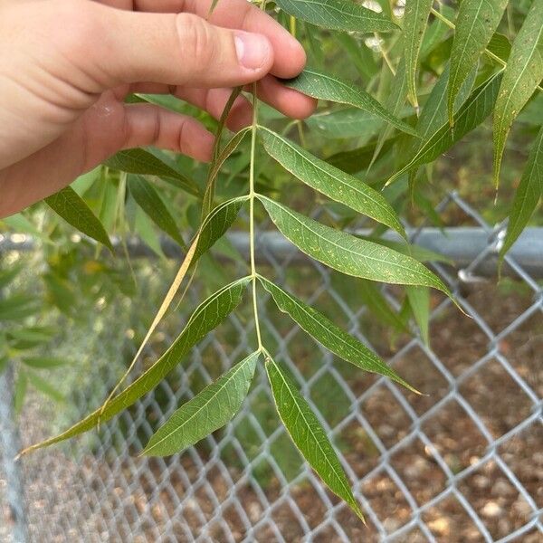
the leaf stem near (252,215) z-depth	37.4cm
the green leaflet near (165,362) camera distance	34.9cm
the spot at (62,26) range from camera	37.6cm
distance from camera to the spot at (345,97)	37.2cm
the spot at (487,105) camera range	38.6cm
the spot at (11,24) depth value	38.4cm
